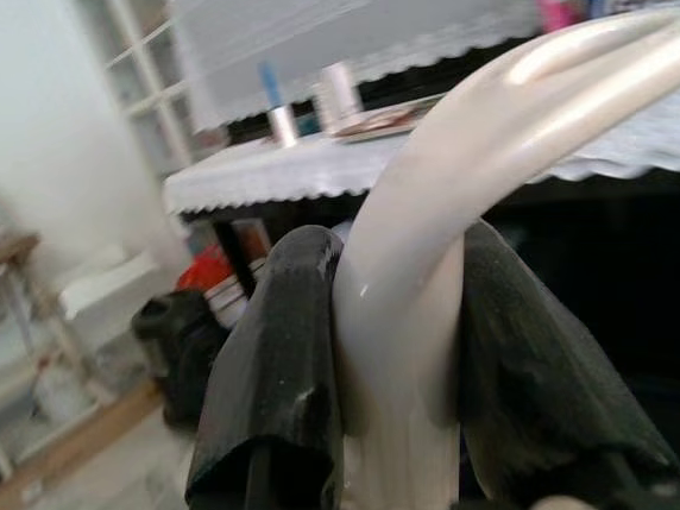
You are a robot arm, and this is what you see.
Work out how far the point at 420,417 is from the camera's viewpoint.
~7.3 cm.

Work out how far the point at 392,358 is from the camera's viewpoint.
~6.9 cm.

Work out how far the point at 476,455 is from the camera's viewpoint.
~6.7 cm.

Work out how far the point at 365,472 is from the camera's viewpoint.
~7.9 cm.

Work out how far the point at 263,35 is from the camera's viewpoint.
~126.1 cm.

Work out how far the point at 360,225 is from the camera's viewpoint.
~6.8 cm.

